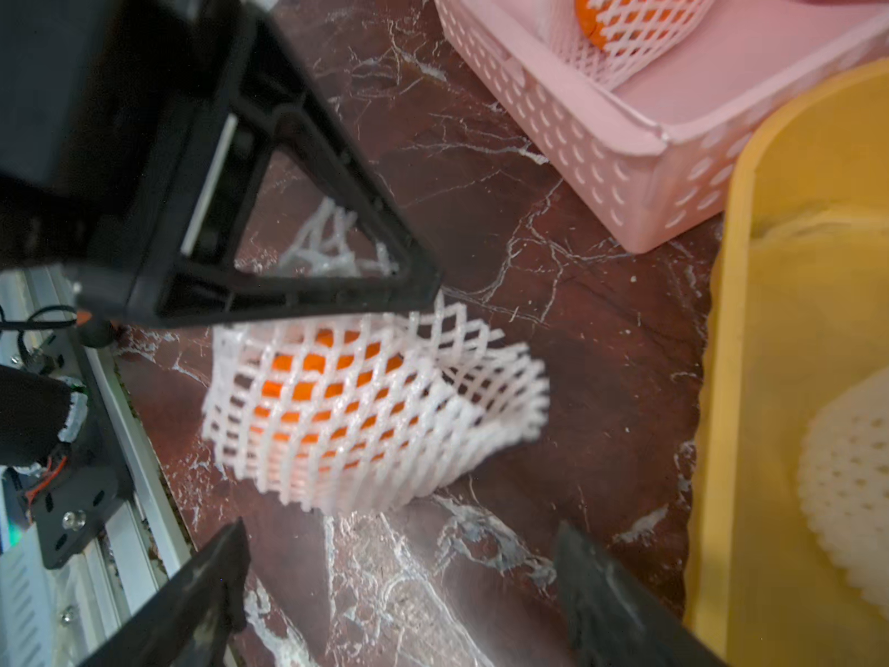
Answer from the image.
In the gripper's frame, what's the up/down move from the current aim to the yellow tray @ (827, 269)? Up by 0.040 metres.
Does the yellow tray @ (827, 269) lie left or right of the jaws? Right.
Give me the depth of the yellow tray @ (827, 269). Around 0.154 metres.
